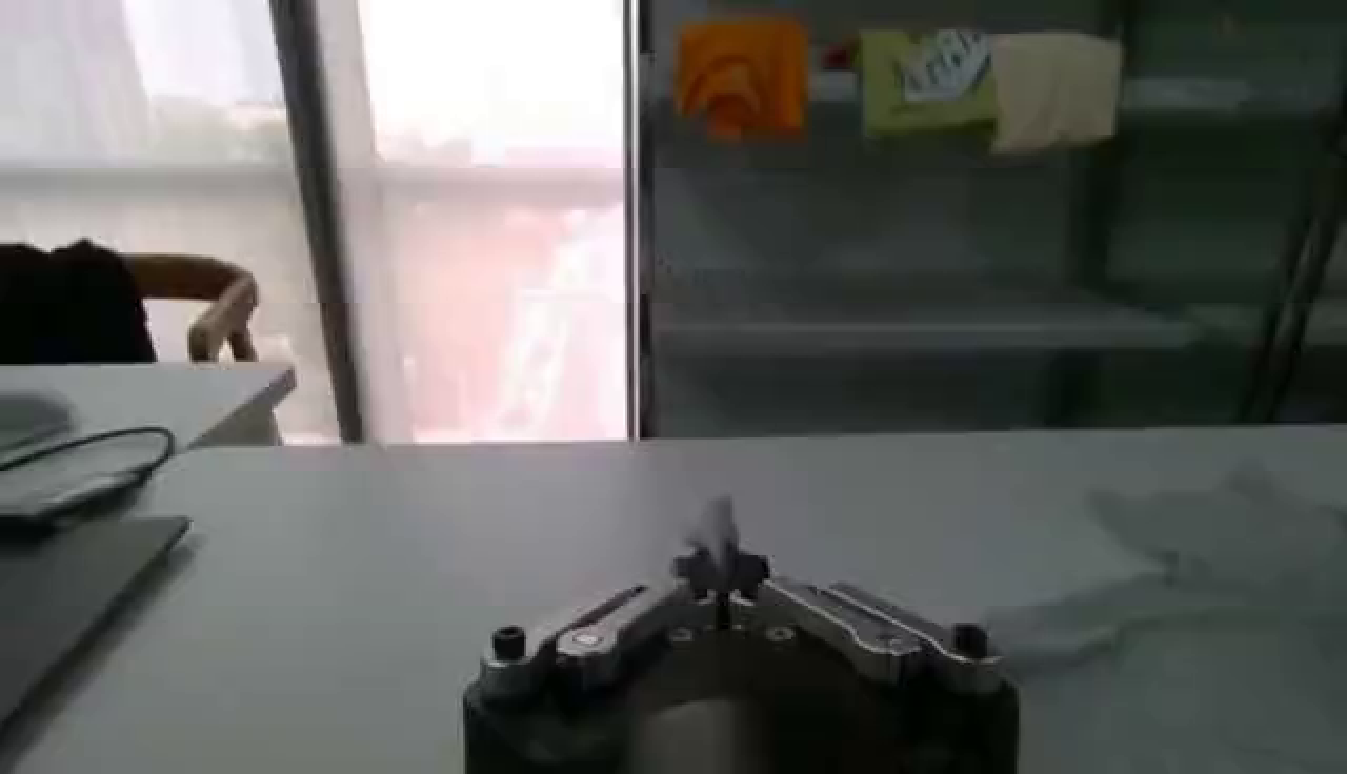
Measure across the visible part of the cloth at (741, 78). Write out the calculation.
True span ~ 17.5 cm
Opposite edges: (678, 78), (807, 78)
Span in the image = 807 - 678 = 129 px
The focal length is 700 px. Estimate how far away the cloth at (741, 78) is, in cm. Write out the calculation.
Distance = focal length * true span / span in the image = 700 * 17.5 / 129 = 95.0 cm
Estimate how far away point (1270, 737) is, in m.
0.271
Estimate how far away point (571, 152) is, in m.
1.486
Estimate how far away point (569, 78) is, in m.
1.437
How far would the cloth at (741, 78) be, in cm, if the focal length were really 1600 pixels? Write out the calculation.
Distance = focal length * true span / span in the image = 1600 * 17.5 / 129 = 217.1 cm
